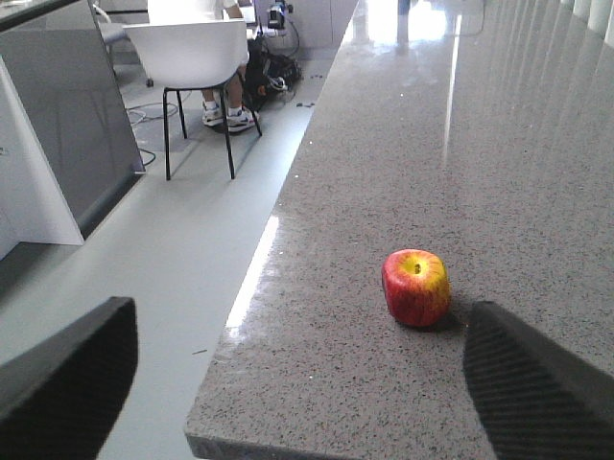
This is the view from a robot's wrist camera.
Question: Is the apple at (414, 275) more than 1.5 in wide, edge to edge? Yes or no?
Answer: yes

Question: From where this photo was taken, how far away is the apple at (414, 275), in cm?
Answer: I'd say 45.8 cm.

